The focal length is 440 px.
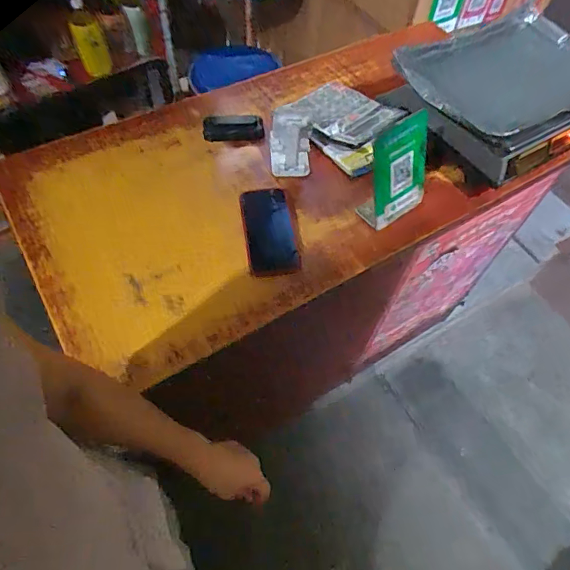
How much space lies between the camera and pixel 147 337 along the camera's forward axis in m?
0.598

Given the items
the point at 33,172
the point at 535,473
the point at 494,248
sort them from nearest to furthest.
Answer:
1. the point at 33,172
2. the point at 494,248
3. the point at 535,473

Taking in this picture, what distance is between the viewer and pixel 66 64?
1493 mm

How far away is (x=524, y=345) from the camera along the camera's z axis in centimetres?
174.7

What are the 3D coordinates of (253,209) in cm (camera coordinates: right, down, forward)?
(-5.4, -12.8, 74.7)

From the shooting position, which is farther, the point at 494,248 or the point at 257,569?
the point at 257,569

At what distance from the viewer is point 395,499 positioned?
1225 mm

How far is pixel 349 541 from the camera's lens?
1.217 meters

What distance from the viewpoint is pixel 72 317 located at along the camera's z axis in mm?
613

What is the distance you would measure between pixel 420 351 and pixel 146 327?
124.2cm

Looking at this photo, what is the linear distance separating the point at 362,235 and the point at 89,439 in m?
0.489

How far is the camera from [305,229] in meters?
0.731

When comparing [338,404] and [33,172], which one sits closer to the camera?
[33,172]

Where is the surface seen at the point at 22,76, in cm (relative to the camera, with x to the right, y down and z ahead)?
(-91.0, -72.4, 151.9)

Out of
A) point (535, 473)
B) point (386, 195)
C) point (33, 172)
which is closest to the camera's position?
point (386, 195)

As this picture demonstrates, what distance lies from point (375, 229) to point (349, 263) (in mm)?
92

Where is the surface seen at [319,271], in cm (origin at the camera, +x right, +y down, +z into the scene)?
(5.4, -2.1, 68.0)

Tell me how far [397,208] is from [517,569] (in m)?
1.151

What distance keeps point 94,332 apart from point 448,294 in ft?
3.141

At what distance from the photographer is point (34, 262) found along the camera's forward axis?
0.649 meters

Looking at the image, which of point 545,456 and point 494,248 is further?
point 545,456

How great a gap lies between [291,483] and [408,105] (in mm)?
1053

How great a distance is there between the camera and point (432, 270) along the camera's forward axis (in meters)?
0.958
